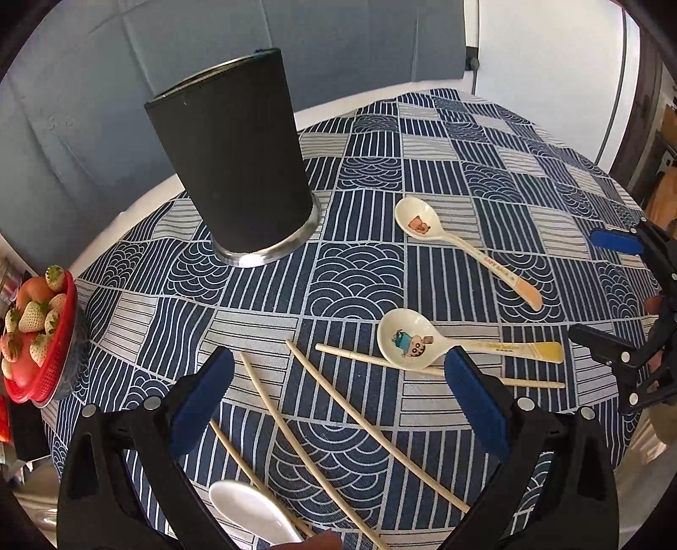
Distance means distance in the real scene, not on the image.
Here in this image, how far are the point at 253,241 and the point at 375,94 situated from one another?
454mm

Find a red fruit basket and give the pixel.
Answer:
[51, 368]

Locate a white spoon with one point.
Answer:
(250, 516)

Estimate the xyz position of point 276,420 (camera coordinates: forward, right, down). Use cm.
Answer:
(14.7, -3.9, 9.4)

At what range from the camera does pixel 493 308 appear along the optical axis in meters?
0.177

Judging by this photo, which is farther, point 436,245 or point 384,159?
point 384,159

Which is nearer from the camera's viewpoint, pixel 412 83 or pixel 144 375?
pixel 144 375

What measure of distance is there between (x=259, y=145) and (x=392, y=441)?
0.690 feet

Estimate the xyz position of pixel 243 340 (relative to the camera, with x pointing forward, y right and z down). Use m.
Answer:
(0.185, -0.071, 0.050)

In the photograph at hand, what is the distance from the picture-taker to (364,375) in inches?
6.41

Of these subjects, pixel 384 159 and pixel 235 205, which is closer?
pixel 235 205

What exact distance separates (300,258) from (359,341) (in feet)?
0.297

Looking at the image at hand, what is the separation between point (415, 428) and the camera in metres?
0.138

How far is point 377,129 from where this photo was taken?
0.358 meters

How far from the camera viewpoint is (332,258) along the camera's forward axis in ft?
0.723

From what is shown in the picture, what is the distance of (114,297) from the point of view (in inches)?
8.85

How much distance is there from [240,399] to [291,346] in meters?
0.054

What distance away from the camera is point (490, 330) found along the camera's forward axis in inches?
6.57

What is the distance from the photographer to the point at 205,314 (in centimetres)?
20.1
